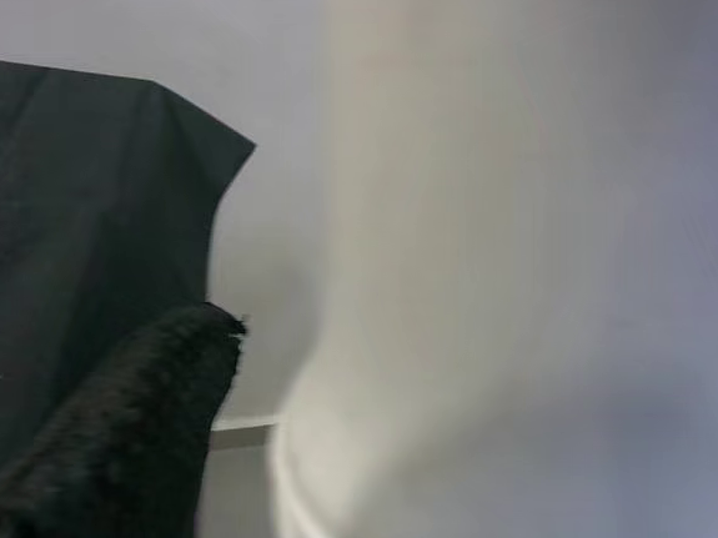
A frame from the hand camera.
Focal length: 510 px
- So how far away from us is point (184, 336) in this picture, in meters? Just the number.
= 0.079
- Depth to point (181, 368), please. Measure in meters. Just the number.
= 0.074
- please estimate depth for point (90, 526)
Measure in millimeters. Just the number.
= 54
